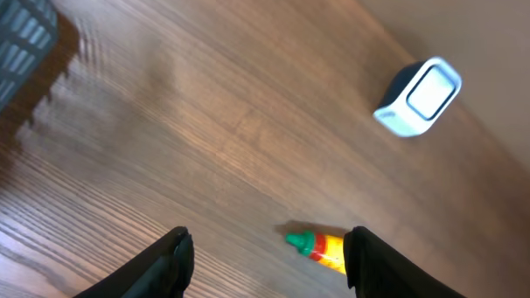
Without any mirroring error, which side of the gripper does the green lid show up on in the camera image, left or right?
Right.
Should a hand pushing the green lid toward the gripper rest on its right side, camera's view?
Yes.
